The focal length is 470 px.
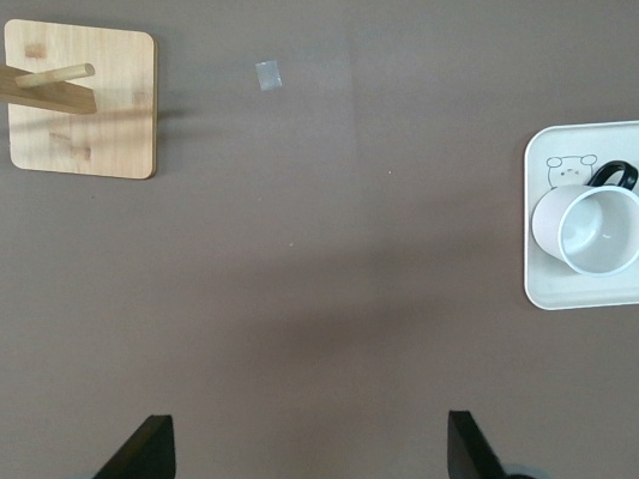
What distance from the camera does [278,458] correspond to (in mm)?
609

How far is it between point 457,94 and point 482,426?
42.0 cm

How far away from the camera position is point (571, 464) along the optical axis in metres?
0.595

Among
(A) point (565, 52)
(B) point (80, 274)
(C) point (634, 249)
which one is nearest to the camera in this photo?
(C) point (634, 249)

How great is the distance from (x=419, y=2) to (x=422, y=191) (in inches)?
8.13

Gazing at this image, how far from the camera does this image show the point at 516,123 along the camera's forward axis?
0.526 meters

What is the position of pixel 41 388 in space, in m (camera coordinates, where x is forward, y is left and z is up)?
(0.604, 0.355, -0.191)

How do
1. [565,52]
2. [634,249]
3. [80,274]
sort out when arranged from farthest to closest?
[80,274], [565,52], [634,249]

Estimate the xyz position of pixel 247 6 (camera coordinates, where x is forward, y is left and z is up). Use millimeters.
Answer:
(516, 78, 256)

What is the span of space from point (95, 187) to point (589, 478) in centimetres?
73.6

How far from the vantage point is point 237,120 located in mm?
537

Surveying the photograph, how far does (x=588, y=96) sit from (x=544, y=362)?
32.7cm

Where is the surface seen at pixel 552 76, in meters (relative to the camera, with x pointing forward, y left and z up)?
(0.515, -0.264, 0.186)

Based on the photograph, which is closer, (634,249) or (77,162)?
(634,249)

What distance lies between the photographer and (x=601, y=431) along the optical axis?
58.6cm

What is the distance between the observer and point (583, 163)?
52.9 cm

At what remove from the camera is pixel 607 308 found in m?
0.559

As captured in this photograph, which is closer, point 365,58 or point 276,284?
point 365,58

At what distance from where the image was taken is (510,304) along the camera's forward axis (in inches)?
22.14

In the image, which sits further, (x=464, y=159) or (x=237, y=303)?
(x=237, y=303)

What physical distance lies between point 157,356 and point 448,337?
1.203 ft

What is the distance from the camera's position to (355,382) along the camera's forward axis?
58.7 cm

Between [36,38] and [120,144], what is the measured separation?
0.456 ft
